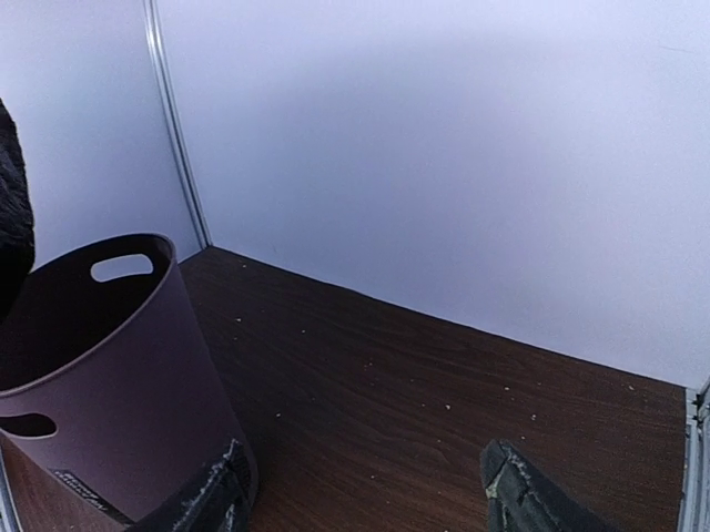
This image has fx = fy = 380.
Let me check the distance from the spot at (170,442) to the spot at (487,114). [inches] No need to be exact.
19 inches
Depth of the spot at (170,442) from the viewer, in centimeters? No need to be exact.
24 centimeters
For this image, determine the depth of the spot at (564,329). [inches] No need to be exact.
19 inches
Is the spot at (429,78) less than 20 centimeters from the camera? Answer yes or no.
No
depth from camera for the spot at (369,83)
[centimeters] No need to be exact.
50 centimeters
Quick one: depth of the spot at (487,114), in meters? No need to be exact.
0.43 meters
